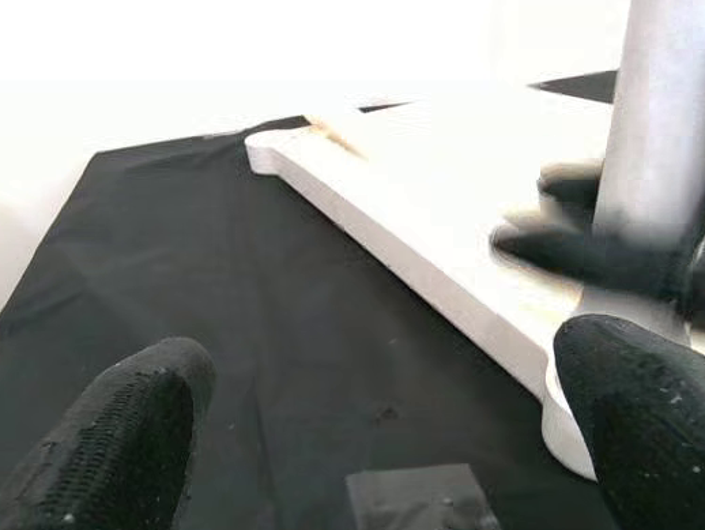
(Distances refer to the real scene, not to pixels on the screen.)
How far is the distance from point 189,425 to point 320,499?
156mm

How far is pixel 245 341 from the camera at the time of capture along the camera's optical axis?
1.064 ft

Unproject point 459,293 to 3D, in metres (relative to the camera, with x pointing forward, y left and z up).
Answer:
(0.291, -0.056, -0.015)

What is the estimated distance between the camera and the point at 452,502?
0.221 m

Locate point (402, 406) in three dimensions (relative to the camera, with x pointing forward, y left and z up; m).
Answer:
(0.268, -0.024, -0.069)

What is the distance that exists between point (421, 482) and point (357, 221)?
198mm

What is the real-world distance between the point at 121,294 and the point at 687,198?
0.339 metres

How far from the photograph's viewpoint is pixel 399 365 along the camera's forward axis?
29.3cm

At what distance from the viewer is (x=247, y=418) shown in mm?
268

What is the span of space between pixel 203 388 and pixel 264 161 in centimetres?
44.7

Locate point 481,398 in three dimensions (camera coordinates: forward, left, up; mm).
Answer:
(268, -62, -65)

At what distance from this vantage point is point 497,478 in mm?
228

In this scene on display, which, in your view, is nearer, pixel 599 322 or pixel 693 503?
pixel 693 503

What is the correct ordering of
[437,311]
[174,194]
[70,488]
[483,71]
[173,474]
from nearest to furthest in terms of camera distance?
[70,488] → [173,474] → [437,311] → [174,194] → [483,71]

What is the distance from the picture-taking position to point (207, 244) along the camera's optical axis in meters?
0.441

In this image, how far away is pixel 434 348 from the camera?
0.302 metres

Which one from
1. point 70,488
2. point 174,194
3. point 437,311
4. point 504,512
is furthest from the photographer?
point 174,194

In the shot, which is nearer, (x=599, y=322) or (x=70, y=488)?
(x=70, y=488)

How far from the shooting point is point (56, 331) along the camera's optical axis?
346mm

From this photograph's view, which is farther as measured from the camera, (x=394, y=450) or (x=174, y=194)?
(x=174, y=194)

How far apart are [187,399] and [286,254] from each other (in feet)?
1.082

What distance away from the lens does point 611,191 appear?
185 millimetres

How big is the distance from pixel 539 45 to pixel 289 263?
643 mm
